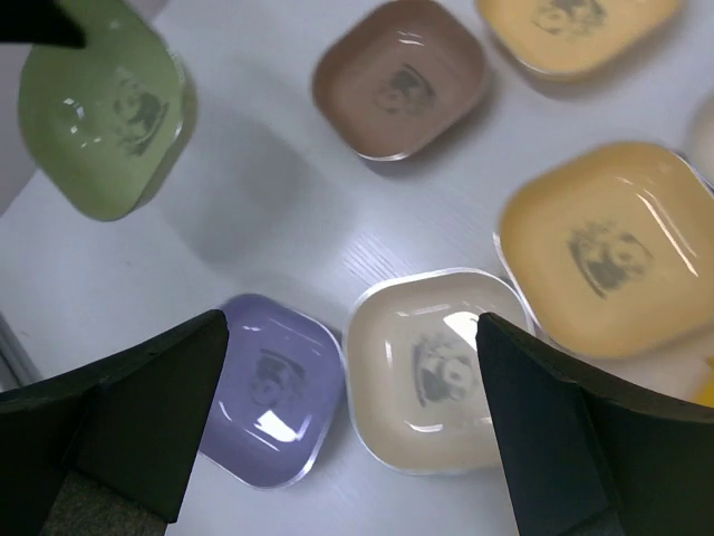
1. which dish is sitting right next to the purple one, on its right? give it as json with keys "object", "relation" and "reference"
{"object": "cream dish", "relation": "next to", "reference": "purple dish"}
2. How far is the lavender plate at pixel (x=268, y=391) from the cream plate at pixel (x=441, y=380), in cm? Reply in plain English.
Around 15.7cm.
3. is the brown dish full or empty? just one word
empty
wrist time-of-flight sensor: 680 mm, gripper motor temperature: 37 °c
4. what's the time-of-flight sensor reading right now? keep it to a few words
680 mm
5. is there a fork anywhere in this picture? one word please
no
